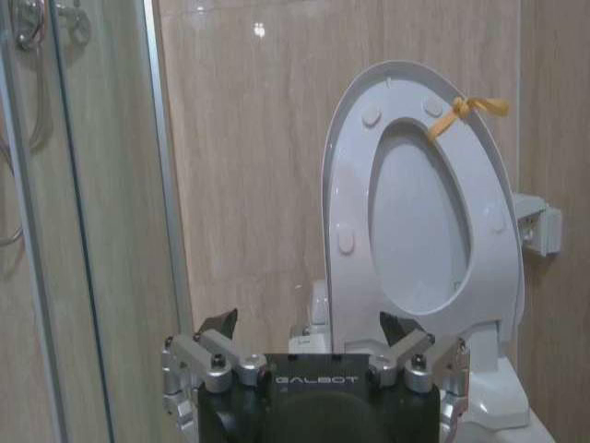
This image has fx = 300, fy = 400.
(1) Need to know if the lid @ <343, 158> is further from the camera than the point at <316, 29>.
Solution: no
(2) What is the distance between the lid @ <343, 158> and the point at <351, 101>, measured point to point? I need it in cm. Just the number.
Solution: 9.8
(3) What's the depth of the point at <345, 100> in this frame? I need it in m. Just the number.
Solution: 0.615
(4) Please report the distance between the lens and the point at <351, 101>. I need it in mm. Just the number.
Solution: 621
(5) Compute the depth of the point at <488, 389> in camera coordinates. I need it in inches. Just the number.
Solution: 23.2
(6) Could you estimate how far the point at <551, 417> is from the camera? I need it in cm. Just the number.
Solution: 88.4
